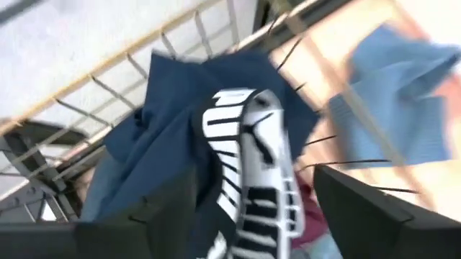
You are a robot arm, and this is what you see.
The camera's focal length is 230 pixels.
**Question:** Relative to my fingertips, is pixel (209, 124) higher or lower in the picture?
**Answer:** In the picture, pixel (209, 124) appears higher than the fingertips.

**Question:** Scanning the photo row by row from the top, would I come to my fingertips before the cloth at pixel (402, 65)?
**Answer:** No.

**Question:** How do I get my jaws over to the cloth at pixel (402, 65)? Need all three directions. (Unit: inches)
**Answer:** It needs 5.9 inches to the right, 1.6 inches up and 5.2 inches forward.

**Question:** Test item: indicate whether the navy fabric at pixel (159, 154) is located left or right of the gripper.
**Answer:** left

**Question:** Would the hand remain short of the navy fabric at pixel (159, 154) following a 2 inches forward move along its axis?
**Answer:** no

